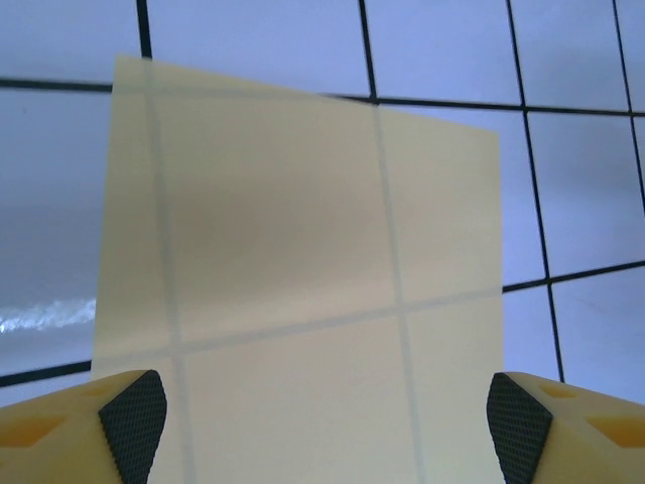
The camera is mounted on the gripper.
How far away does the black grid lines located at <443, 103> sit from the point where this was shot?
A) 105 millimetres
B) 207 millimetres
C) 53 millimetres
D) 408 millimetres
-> B)
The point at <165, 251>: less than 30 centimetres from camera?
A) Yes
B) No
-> A)
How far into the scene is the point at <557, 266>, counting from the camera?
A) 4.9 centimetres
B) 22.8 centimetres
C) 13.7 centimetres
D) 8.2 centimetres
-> B)
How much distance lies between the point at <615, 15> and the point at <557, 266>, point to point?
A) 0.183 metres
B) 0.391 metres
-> A)
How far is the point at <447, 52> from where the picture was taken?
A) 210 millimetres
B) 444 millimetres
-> A)
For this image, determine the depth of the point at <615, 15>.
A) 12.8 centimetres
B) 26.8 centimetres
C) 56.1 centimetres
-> B)
